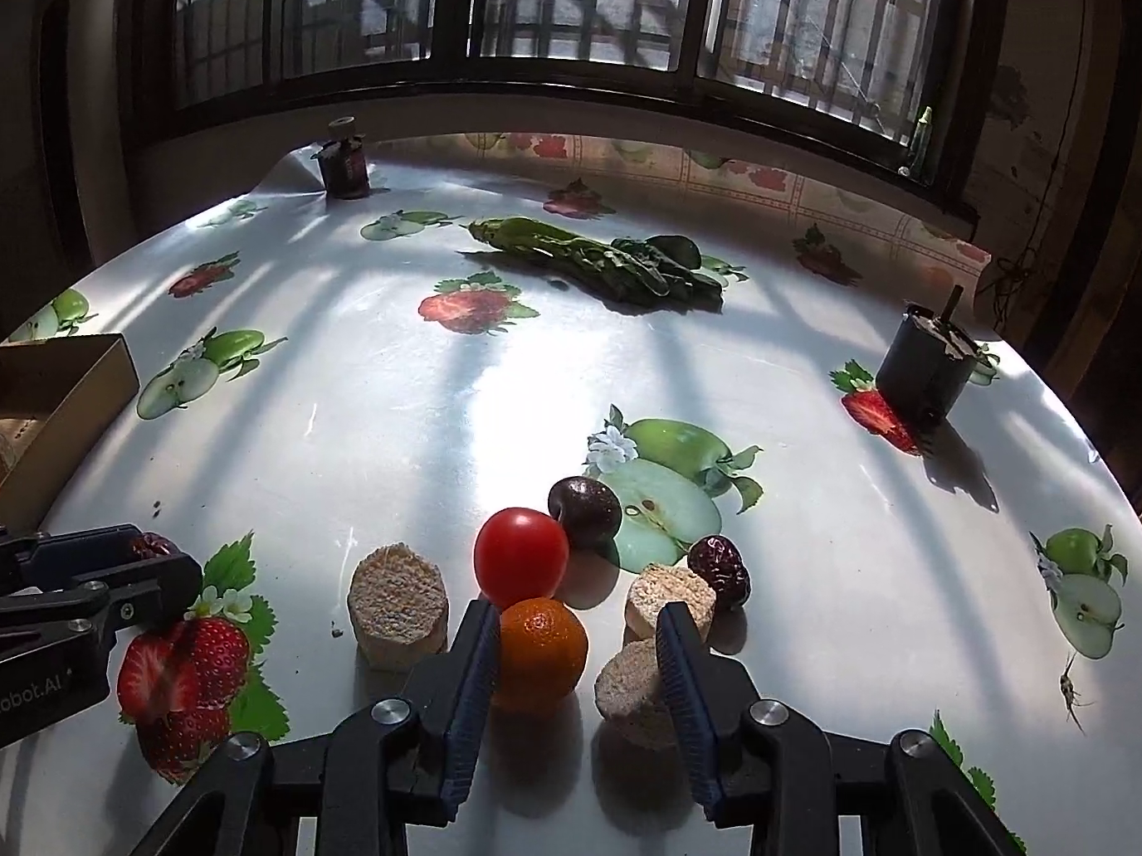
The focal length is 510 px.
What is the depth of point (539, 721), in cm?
13.3
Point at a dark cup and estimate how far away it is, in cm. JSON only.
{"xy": [929, 360], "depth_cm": 24.1}
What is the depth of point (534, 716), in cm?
13.4
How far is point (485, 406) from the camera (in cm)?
22.6
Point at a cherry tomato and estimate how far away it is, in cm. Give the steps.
Location: (519, 544)
Edge pixels: (474, 567), (568, 541)
Span in pixels = √((568 − 474)² + (567 − 541)²) = 98 px
Physical span ≈ 2.9 cm
Distance from the camera = focal length × physical span ÷ span in pixels = 510 × 2.9 ÷ 98 = 15.1 cm
